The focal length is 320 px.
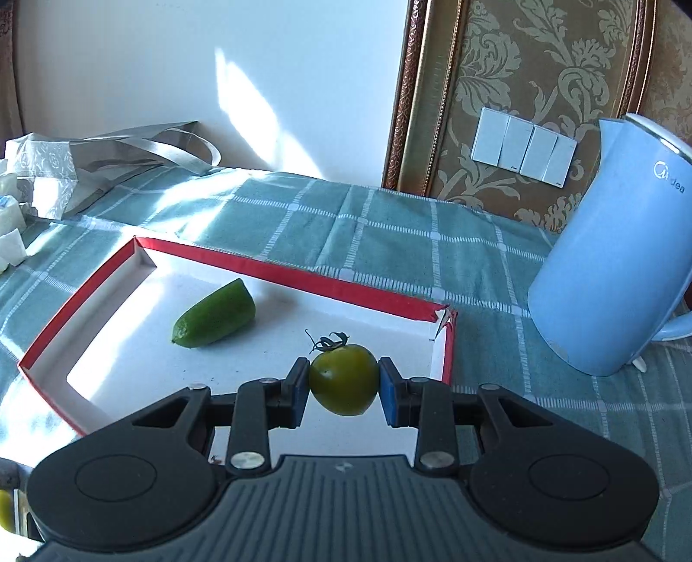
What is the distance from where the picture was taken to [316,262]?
322mm

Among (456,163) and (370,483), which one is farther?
(456,163)

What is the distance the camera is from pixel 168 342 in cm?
23.4

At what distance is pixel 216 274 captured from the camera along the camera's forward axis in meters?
0.28

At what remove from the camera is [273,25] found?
1.390ft

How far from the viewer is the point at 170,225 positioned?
0.35 metres

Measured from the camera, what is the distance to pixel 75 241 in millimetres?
317

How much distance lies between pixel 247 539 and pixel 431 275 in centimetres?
31.1

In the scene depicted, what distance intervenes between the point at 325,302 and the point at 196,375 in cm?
11.9

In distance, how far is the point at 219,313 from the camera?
227mm

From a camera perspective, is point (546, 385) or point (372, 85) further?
point (372, 85)

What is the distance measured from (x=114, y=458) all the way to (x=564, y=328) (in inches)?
12.88

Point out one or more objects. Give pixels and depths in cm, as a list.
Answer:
- green tomato (343, 380): 12.8 cm
- red-rimmed white tray (280, 274): 26.7 cm
- blue kettle (615, 276): 20.1 cm

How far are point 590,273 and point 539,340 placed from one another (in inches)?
3.33

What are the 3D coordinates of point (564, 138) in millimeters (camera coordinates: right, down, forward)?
(349, -235, 382)

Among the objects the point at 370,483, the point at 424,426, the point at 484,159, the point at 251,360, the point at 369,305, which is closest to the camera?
the point at 370,483

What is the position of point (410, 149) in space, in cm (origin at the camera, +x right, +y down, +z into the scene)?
(10.4, -21.4, 46.1)

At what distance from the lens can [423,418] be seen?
7.4cm
